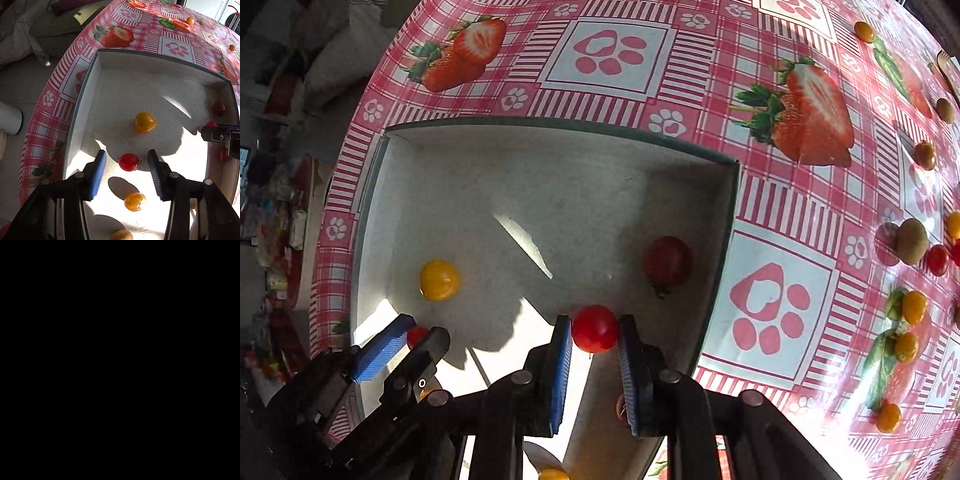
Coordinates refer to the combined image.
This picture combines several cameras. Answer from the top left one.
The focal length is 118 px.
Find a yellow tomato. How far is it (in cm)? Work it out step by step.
Position in the image: (145, 122)
Edge pixels: (134, 122), (157, 122)
Size in pixels = 157 − 134 = 23 px
True size ≈ 2.5 cm
Depth = focal length × true size / size in pixels = 118 × 2.5 / 23 = 12.8 cm
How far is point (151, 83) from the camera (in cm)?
15.7
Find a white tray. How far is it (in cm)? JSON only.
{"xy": [118, 83], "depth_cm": 15.7}
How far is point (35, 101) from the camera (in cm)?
79.8
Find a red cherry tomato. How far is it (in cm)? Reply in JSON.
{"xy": [129, 162], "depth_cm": 11.4}
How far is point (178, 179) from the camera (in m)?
0.068
